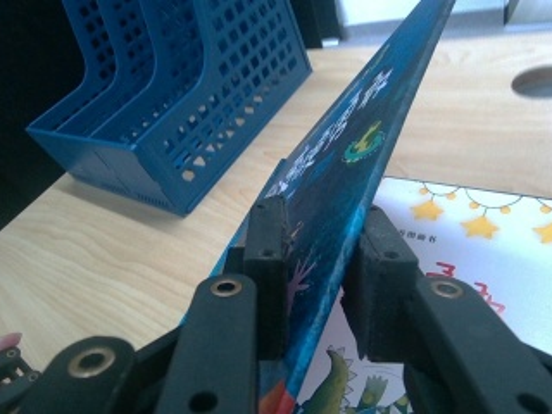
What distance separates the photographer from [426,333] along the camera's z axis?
6.5 cm

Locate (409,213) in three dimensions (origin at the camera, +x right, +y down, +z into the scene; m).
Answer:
(0.099, 0.004, 0.276)

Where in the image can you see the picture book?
(349,163)

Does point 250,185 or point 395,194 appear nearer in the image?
point 395,194

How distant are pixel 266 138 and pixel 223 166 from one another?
2.30 inches

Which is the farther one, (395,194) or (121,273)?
(121,273)

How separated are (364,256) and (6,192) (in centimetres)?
127.3

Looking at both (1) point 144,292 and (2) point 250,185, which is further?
(2) point 250,185

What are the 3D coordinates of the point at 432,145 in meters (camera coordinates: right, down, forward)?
(0.132, -0.052, 0.315)

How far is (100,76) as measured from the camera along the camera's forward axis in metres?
0.53

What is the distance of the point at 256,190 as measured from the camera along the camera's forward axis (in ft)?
1.19

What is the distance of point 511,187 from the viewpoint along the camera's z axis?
258mm

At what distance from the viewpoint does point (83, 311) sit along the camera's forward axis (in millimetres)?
336

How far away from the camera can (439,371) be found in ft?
0.20

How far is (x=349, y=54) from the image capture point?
48.3 cm

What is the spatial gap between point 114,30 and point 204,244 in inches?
11.69

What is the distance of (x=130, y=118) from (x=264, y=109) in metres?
0.15

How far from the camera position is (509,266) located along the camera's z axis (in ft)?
0.73
